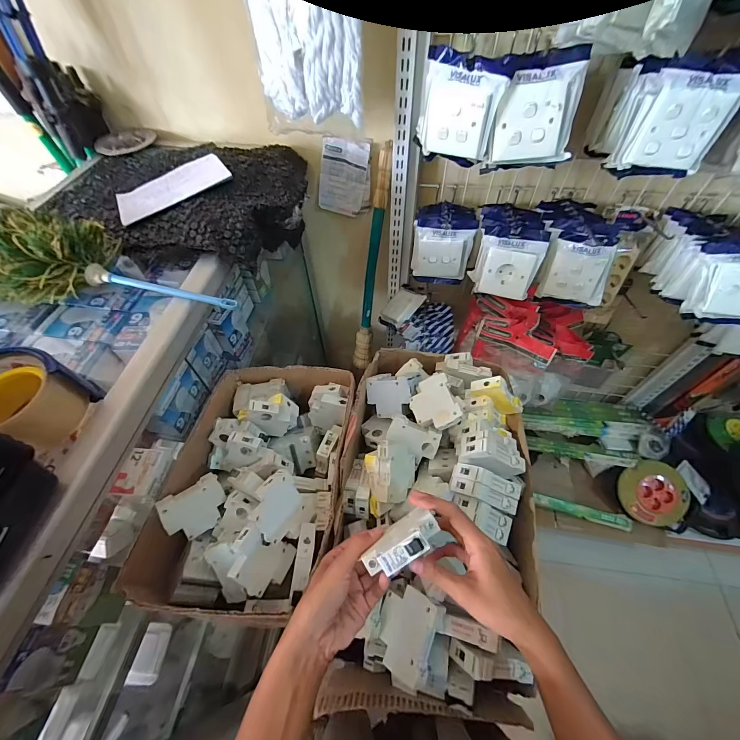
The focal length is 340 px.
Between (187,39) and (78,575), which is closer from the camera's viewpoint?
(78,575)

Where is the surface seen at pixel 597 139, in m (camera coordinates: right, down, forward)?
(0.393, -0.399, 0.589)

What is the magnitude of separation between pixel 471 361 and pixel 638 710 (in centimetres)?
169.2

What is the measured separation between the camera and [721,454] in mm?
1254

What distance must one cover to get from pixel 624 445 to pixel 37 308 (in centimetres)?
170.7

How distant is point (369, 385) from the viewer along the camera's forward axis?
1.843 ft

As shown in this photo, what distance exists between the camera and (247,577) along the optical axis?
38.9 centimetres

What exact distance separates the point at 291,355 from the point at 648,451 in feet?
4.234

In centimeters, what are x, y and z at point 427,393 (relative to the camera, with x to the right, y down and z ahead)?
(8.7, 3.6, 51.2)

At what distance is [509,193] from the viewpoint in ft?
2.464

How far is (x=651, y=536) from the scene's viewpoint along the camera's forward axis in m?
1.192

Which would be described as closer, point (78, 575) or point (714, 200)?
point (78, 575)

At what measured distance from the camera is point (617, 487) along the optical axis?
1.199 m

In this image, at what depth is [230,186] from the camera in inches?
22.29

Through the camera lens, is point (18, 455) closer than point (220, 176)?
Yes

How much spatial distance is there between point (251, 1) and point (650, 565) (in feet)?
6.534

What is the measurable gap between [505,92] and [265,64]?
378 millimetres

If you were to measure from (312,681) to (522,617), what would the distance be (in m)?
0.179

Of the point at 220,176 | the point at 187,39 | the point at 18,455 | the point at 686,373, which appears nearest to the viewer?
the point at 18,455

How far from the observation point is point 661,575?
1.312 metres

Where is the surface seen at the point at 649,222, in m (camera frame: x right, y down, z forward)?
(0.579, -0.306, 0.705)

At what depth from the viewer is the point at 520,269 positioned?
647mm

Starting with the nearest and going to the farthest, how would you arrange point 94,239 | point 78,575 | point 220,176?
point 78,575 < point 94,239 < point 220,176
